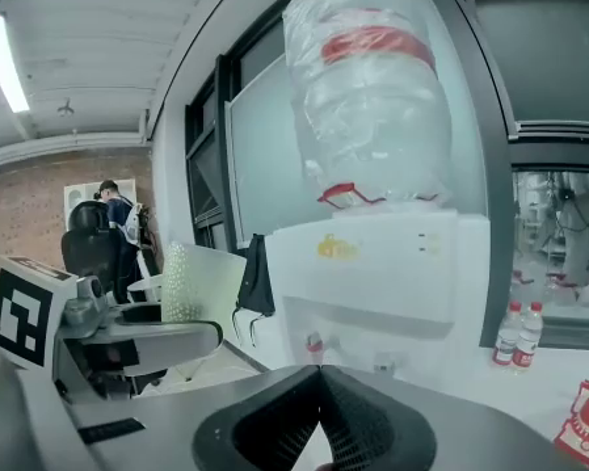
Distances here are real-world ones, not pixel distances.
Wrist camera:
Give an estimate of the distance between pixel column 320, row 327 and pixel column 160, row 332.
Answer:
247 millimeters
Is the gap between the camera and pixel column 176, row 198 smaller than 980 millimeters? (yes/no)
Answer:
no
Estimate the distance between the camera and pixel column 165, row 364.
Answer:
110 millimeters
